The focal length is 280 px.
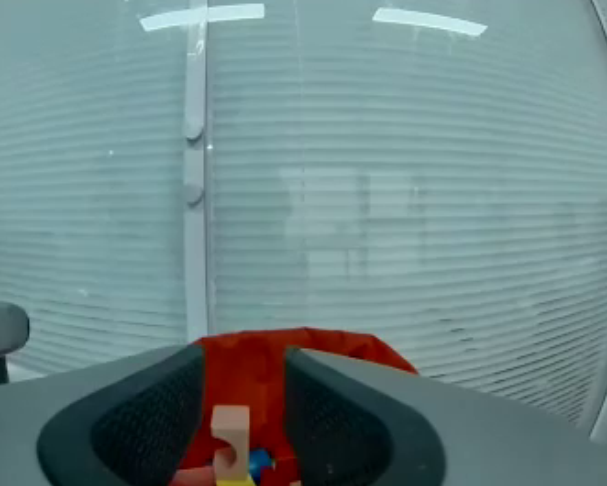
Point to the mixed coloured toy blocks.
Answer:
(231, 448)

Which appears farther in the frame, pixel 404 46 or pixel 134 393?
pixel 404 46

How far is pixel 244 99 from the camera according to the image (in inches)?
14.82

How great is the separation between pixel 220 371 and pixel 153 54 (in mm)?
477

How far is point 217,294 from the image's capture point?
0.406m

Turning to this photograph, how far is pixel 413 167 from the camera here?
1.382 ft

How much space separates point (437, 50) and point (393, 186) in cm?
26.2

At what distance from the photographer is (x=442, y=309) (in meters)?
0.455

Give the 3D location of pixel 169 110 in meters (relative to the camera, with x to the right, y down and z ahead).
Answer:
(-0.205, -0.206, 0.367)

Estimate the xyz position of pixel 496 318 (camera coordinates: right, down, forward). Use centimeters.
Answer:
(35.4, 14.2, 47.3)

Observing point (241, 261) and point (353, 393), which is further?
point (241, 261)

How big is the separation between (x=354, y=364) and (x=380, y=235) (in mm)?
345

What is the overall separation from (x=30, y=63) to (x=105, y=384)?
25.90 inches

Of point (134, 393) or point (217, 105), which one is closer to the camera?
point (134, 393)

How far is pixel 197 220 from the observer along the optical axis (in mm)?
373

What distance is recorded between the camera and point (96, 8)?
1.036ft

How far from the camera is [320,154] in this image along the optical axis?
40.1 cm

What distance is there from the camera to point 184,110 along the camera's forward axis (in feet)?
1.211
